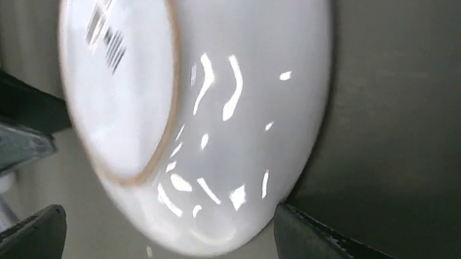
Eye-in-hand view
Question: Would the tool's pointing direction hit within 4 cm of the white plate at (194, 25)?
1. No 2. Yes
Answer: 1.

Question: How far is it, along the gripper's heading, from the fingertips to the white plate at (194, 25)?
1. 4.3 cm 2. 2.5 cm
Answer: 1.

